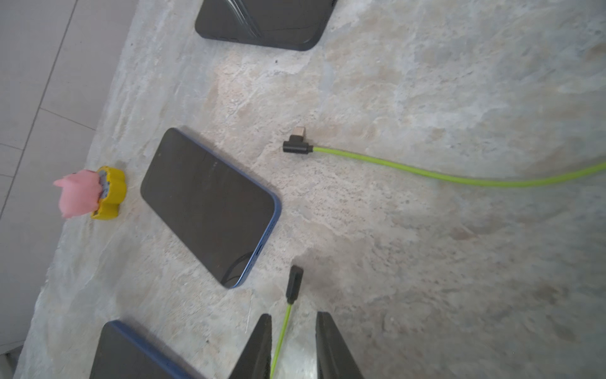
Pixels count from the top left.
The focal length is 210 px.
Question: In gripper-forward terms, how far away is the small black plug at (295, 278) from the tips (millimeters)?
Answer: 33 millimeters

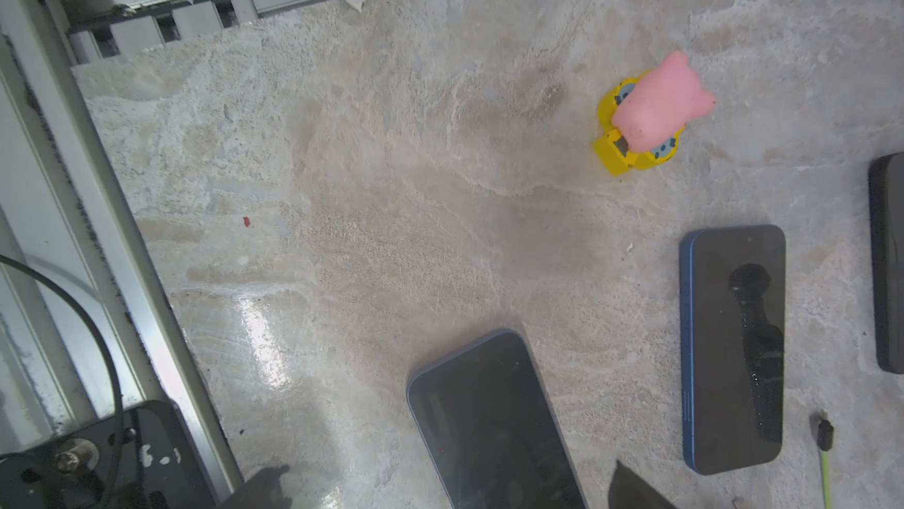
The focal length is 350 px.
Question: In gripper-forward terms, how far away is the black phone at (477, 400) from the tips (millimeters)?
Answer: 73 millimeters

